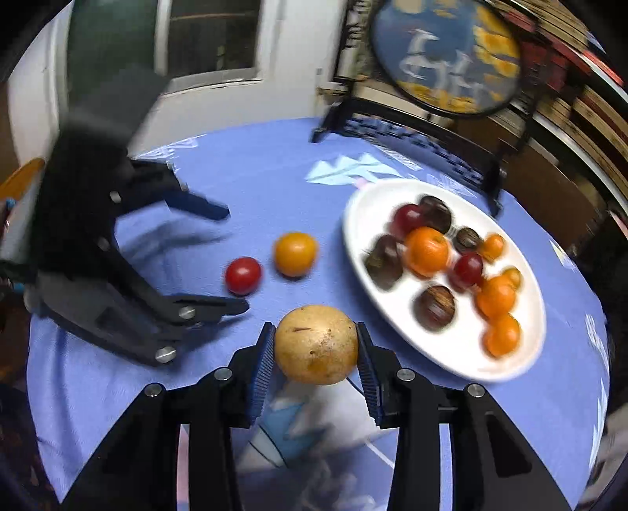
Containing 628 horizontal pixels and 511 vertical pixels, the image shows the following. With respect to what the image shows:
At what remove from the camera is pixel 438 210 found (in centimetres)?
23.9

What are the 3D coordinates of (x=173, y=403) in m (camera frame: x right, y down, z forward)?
(-0.048, 0.046, 0.062)

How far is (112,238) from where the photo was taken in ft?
0.32

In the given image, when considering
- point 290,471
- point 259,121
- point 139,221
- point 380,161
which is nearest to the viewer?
point 290,471

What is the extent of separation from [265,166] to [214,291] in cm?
21.6

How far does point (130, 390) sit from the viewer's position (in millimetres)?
117

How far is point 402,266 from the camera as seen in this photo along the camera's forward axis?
0.18m

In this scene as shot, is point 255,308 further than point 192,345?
Yes

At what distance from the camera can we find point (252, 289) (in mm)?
180

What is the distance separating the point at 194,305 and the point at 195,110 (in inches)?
48.44

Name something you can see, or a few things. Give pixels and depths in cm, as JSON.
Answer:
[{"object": "pale yellow round fruit", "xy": [316, 346], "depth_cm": 10.2}]

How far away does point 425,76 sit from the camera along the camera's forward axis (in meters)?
0.30

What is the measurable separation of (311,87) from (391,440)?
1552 millimetres

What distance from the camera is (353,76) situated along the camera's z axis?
3.818 feet

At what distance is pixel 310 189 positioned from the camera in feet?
0.97

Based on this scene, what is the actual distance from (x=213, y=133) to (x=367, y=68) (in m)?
1.33

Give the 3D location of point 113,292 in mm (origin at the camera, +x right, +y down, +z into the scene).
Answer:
(-99, 12, 87)

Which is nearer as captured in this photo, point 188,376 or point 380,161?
point 188,376
